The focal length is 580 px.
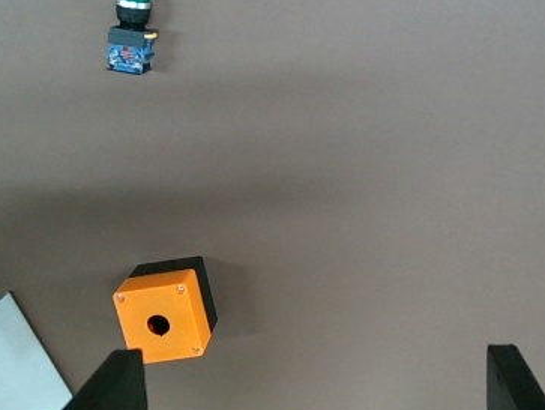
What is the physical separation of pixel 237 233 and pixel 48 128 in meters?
0.214

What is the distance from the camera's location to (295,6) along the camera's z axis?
0.530 metres

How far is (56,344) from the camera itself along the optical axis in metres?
0.686

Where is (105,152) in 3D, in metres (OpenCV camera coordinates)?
(-0.164, -0.054, 0.604)

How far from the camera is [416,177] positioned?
22.31 inches

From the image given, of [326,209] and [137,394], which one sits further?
[326,209]

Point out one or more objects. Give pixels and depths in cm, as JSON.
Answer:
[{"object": "table", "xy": [502, 8], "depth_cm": 50.1}]

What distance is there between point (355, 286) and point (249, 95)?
225 millimetres

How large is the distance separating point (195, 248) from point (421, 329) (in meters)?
0.253

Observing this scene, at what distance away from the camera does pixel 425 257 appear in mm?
593

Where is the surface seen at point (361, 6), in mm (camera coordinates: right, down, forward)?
(82, -184, 520)

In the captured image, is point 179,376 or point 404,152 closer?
point 404,152

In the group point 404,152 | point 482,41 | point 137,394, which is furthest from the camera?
point 404,152

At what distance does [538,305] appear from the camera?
23.36 inches

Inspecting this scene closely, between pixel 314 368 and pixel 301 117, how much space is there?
278 millimetres

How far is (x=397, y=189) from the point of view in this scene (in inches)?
22.59

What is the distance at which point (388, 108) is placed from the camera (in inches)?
21.59

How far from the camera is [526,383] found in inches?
4.90
